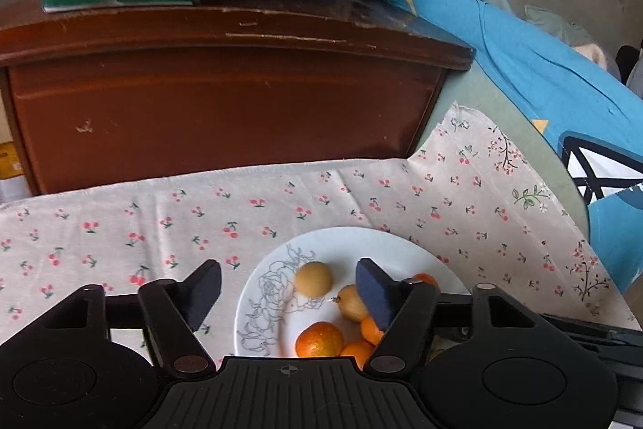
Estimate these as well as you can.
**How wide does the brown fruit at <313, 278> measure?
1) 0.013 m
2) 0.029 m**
2) 0.029 m

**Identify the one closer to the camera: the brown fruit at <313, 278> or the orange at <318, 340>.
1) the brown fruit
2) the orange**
2) the orange

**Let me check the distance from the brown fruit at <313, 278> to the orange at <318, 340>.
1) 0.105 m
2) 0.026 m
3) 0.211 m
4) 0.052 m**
4) 0.052 m

